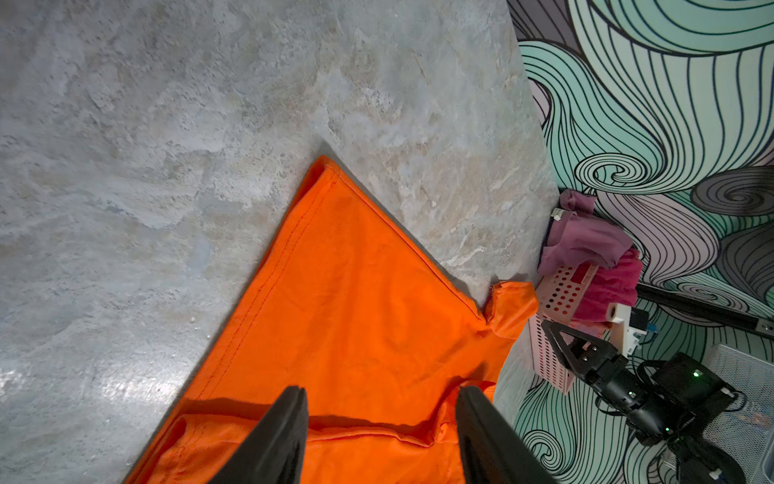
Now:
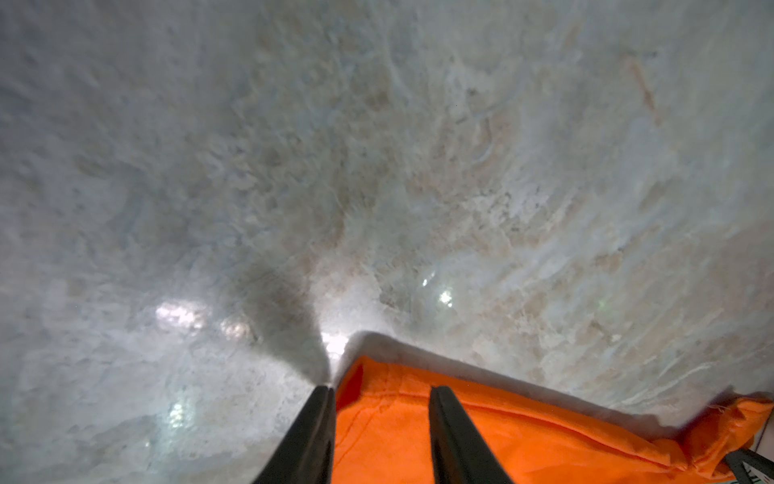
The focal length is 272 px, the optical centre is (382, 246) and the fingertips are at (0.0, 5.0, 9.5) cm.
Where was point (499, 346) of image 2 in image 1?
[381, 183]
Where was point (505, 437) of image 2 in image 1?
[394, 250]
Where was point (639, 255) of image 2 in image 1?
[433, 151]
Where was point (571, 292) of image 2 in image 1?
[409, 160]
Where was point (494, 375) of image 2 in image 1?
[380, 204]
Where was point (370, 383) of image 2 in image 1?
[327, 166]
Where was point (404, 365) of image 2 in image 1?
[340, 170]
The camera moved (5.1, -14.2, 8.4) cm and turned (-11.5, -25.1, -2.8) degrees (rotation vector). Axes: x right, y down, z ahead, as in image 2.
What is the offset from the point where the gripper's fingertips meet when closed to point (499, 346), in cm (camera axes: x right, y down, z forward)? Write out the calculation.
Same point in image 1: (381, 183)
Lens distortion: small
Without the rotation = (381, 183) rotated by (11.5, 25.1, 2.8) degrees = (519, 113)
Disparity in y = 113 - 346 = -233 px
Pixels from centre = 113 - 246 = -133 px
Depth = (focal length × move down - pixels from centre × move ahead) / disparity = (272 × (-14.2) - (-133) × 8.4) / (-233) = (-3862.4 - (-1117.2)) / (-233) = -2745.2 / (-233) = 11.8 cm
Right of the camera ≈ 5.1 cm
Down from the camera ≈ 4.1 cm
From the fingertips = (right, down, depth) - fingertips = (5.1, 4.1, 11.8) - (0.0, 5.0, 9.5) = (5.1, -0.9, 2.3) cm
Between the fingers? no
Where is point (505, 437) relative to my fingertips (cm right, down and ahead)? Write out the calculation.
Same point in image 1: (394, 250)
Lens distortion: small
Without the rotation = (394, 250) rotated by (11.5, 25.1, 2.8) degrees = (528, 195)
Disparity in y = 195 - 437 = -242 px
Pixels from centre = 195 - 246 = -51 px
Depth = (focal length × move down - pixels from centre × move ahead) / disparity = (272 × (-14.2) - (-51) × 8.4) / (-242) = (-3862.4 - (-428.4)) / (-242) = -3434 / (-242) = 14.2 cm
Right of the camera ≈ 6.5 cm
Down from the camera ≈ 9.3 cm
From the fingertips = (right, down, depth) - fingertips = (6.5, 9.3, 14.2) - (0.0, 5.0, 9.5) = (6.5, 4.3, 4.7) cm
Between the fingers? no
